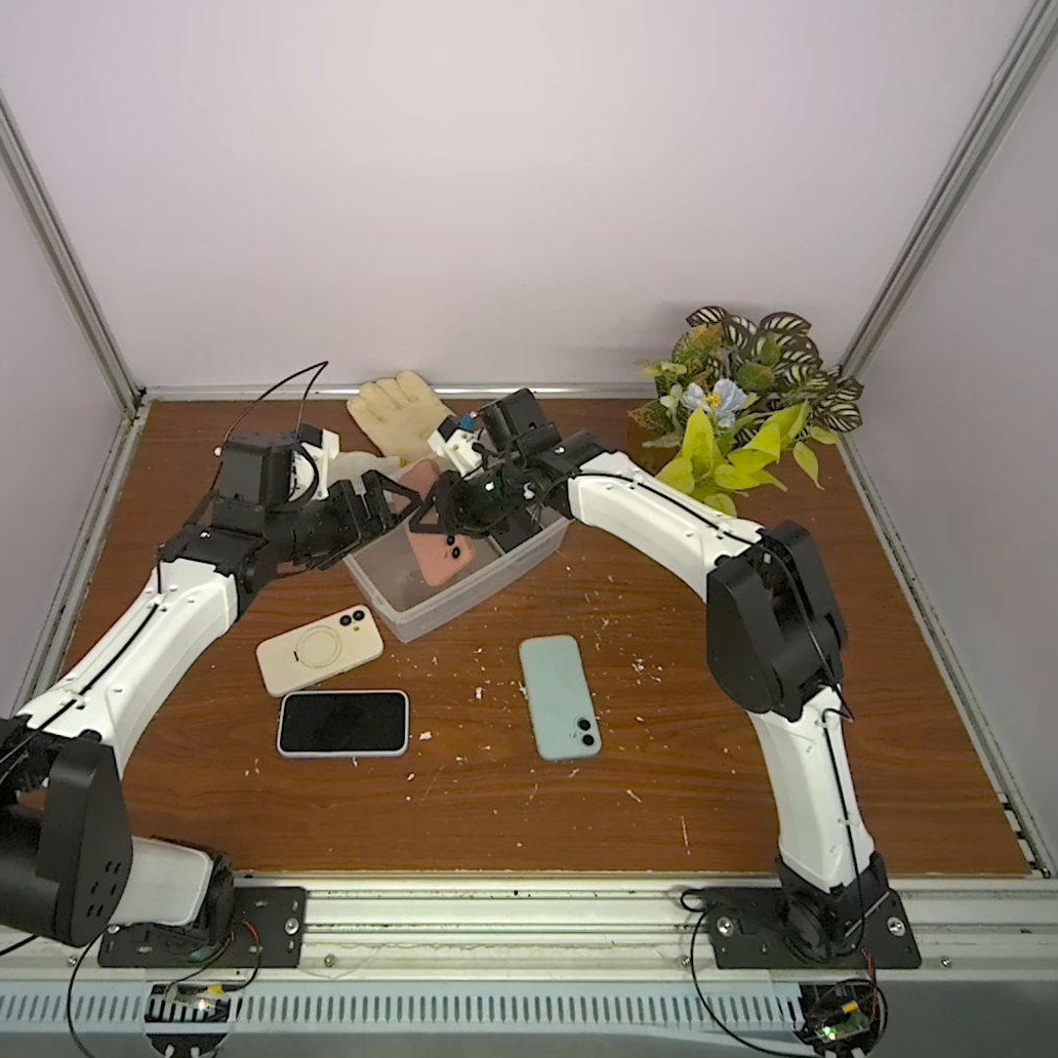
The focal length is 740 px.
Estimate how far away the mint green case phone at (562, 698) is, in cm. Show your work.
Opposite edges: (550, 637), (573, 758)
True size ≈ 14.8 cm
Apparent size = √((573 − 550)² + (758 − 637)²) = 123 px
Depth = focal length × true size / apparent size = 740 × 14.8 / 123 = 89.0 cm
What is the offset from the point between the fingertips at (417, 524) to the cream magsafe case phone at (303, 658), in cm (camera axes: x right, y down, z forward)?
-14.3, 16.9, 0.6
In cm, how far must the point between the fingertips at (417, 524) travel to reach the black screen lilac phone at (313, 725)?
27.1
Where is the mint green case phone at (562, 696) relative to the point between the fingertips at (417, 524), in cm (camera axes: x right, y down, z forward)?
17.6, 20.7, -2.2
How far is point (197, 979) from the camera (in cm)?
72.9
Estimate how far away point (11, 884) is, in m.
0.429
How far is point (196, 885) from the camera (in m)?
0.635
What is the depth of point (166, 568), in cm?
59.0
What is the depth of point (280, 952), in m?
0.738
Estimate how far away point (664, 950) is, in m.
0.742
